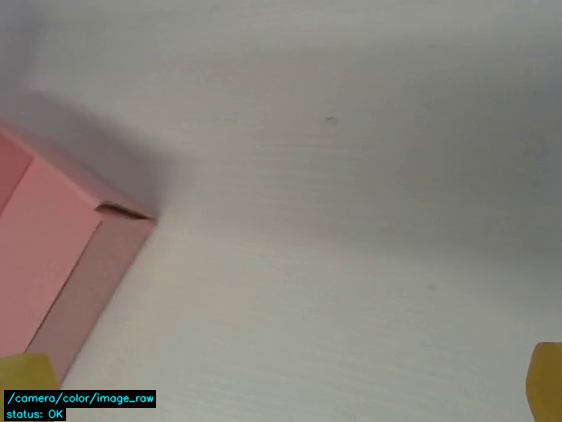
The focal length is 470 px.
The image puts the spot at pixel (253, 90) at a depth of 226 millimeters.
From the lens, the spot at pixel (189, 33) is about 245 millimeters away.
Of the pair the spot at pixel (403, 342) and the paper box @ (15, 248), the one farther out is the paper box @ (15, 248).
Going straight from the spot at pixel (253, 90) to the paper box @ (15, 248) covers 162 millimeters.
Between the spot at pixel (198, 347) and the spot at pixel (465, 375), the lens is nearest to the spot at pixel (465, 375).
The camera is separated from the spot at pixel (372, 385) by 187 millimeters.
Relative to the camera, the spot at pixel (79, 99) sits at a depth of 265 millimeters.
